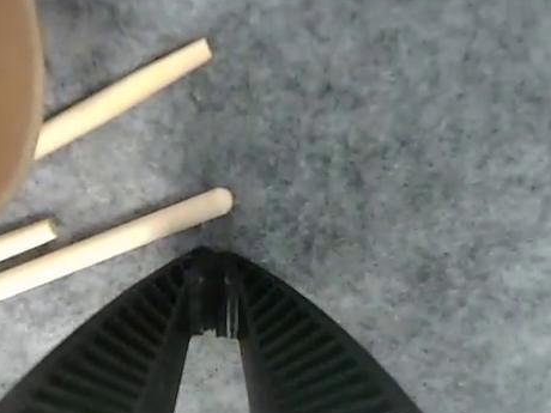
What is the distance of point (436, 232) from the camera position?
12.4 cm

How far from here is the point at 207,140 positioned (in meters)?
0.12

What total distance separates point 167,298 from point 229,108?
4.1cm

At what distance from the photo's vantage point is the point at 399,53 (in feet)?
0.36

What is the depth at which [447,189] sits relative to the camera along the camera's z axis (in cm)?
12.1

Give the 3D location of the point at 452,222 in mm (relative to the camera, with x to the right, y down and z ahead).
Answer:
(40, 3, 123)

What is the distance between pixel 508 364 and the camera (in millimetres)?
135

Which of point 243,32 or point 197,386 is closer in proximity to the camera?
point 243,32

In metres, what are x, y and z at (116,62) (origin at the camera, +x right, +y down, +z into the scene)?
(-0.033, -0.030, 0.109)

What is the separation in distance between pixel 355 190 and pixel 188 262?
4.0 centimetres

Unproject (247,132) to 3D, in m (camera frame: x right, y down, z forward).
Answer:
(-0.006, -0.016, 0.115)

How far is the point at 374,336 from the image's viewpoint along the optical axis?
132mm

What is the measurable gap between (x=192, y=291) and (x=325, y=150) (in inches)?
1.61

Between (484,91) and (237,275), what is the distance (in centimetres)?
6.4

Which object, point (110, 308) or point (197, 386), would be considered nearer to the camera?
point (110, 308)

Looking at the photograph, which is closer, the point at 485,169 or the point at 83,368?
the point at 83,368

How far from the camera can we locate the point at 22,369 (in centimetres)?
13.0

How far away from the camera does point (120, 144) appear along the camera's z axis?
11.5 cm

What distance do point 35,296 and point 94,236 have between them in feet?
0.07

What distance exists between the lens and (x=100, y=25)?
0.11 metres
